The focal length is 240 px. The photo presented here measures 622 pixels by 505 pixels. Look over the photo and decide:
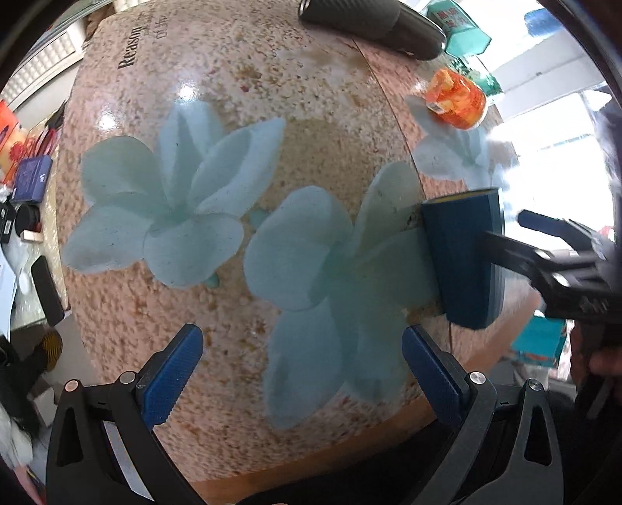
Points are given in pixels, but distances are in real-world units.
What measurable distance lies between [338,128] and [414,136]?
8.8cm

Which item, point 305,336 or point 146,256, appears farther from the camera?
point 305,336

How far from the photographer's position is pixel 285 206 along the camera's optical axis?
0.544 ft

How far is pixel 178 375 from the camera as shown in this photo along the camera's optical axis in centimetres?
7.8

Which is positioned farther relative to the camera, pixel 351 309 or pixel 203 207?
pixel 351 309

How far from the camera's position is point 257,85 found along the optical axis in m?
0.16

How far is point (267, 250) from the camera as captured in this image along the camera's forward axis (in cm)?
16.2

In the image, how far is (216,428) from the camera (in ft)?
0.48

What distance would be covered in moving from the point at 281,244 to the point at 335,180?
0.07 m

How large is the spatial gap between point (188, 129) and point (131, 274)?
11.5 cm

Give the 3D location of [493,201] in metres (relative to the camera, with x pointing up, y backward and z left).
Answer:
(0.041, -0.130, -0.135)

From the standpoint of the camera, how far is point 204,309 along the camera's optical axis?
0.489ft

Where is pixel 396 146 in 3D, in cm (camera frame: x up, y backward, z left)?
(10.5, -19.5, -8.4)

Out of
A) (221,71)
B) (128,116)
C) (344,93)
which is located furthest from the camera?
(344,93)

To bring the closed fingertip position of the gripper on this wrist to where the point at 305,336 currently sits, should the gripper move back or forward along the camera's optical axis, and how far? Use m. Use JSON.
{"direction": "forward", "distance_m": 0.038}

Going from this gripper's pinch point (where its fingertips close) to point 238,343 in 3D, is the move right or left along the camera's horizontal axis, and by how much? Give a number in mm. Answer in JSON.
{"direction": "left", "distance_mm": 47}

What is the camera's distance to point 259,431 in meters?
0.16

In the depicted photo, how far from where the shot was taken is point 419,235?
0.20m

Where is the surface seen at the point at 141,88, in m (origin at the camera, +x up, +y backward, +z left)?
(0.150, -0.131, 0.145)

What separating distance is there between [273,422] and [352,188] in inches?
7.88

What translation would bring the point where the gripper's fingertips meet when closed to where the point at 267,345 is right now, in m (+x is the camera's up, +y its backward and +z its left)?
(-0.027, -0.030, 0.027)

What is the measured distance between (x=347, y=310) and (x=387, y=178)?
0.12 meters

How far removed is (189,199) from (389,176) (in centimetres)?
16.2

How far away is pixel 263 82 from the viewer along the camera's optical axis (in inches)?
6.35

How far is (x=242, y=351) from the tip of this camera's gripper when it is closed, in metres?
0.06

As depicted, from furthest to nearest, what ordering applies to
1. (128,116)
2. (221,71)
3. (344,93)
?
(344,93), (221,71), (128,116)
